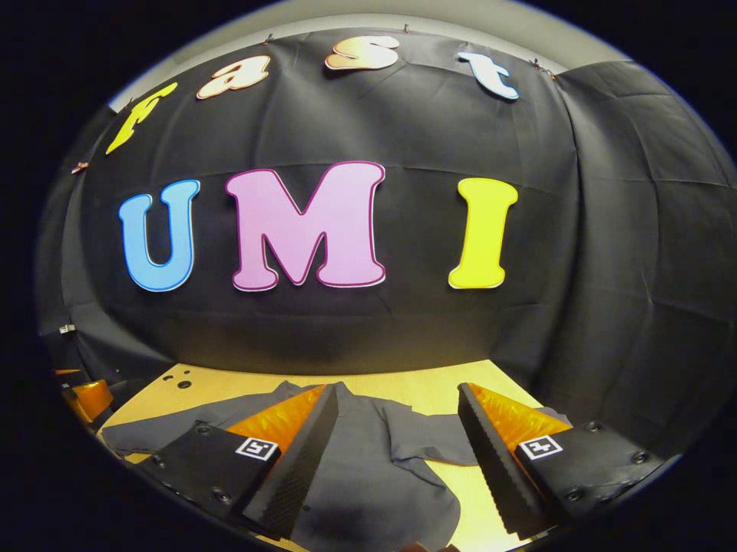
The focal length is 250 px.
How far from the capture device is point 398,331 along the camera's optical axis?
24.59 inches

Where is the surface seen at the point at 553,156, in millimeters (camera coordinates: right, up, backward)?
(612, 478, -559)

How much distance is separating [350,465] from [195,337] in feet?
1.797

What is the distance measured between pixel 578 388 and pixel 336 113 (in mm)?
1124

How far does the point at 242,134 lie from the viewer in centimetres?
44.0

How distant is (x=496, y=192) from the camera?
55.8 cm

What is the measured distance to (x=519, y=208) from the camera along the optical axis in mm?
584

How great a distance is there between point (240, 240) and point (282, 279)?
14.5cm

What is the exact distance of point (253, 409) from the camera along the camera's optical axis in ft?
1.563

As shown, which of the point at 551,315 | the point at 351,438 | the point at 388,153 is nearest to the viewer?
the point at 351,438

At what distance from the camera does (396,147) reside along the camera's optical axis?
0.504 m

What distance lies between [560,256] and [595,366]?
0.436 meters

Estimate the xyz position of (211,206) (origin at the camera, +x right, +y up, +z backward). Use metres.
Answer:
(-0.373, 0.184, -0.470)

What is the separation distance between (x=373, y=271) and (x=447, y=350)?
359 mm

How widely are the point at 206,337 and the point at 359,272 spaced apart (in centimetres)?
47.9

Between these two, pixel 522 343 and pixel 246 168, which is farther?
pixel 522 343

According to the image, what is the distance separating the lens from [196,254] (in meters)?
0.488

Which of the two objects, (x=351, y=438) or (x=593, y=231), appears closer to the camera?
(x=351, y=438)

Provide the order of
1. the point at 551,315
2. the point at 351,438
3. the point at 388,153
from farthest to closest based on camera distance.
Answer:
the point at 551,315
the point at 388,153
the point at 351,438

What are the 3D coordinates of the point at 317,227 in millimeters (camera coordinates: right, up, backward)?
(-114, 121, -524)

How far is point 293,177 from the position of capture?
19.24 inches

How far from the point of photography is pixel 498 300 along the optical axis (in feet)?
2.097

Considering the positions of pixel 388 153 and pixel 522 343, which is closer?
pixel 388 153
